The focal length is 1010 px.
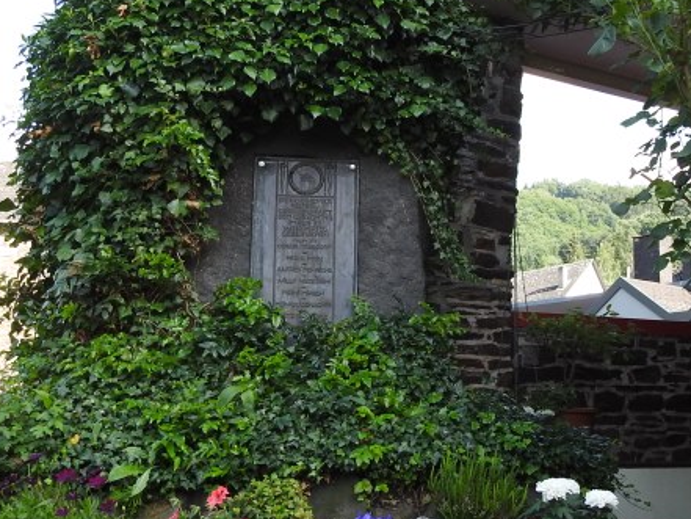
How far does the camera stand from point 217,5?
18.4 ft

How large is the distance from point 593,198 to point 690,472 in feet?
138

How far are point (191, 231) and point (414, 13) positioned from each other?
6.00ft

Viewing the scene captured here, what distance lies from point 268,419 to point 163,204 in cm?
147

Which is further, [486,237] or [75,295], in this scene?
[486,237]

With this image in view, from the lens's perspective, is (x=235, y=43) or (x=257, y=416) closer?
(x=257, y=416)

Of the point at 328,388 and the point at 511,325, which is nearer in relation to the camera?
the point at 328,388

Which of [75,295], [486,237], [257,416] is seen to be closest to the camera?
[257,416]

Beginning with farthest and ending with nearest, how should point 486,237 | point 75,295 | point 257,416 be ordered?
1. point 486,237
2. point 75,295
3. point 257,416

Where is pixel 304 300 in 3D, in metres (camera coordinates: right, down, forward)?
(-0.22, 0.23, 5.62)

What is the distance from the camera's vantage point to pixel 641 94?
27.5 feet

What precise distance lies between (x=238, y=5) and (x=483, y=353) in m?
2.75

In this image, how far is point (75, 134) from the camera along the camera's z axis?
561 cm

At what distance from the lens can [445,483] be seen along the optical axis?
4.10m

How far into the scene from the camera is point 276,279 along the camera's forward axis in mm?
5640

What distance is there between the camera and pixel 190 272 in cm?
553

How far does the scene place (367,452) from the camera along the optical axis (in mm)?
4284

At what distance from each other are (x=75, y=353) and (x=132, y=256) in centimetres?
59

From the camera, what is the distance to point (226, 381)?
4.91m

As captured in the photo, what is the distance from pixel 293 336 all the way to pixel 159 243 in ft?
2.76

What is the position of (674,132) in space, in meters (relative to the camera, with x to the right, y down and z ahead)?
(1.27, -0.49, 3.83)

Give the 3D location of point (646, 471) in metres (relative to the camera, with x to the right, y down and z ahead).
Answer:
(2.10, 1.47, 6.80)

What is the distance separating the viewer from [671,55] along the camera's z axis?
12.0 feet
